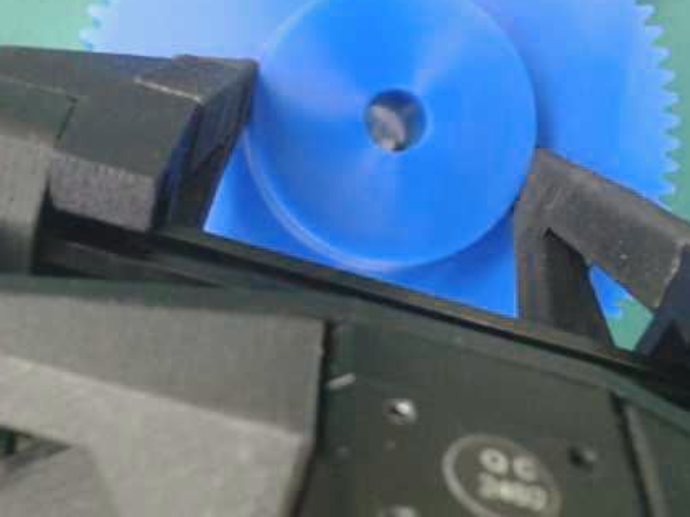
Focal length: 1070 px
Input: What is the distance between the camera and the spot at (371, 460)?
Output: 3 in
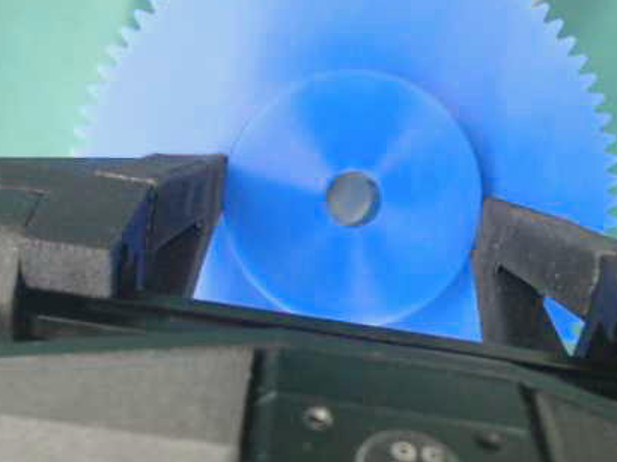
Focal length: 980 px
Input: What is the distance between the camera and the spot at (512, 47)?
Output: 7 in
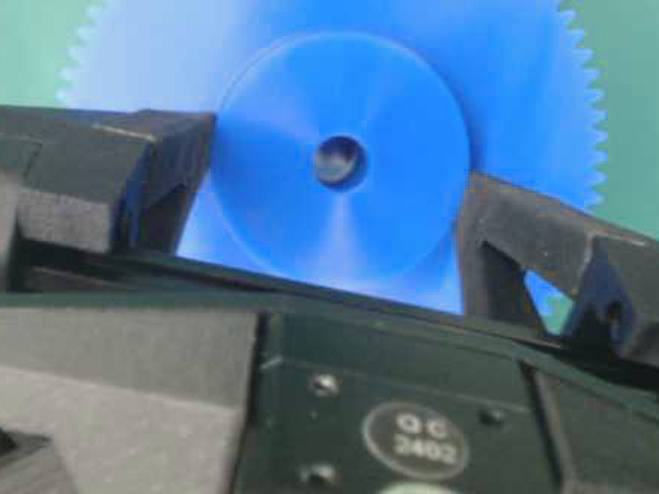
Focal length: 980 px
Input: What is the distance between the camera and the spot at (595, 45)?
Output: 12 in
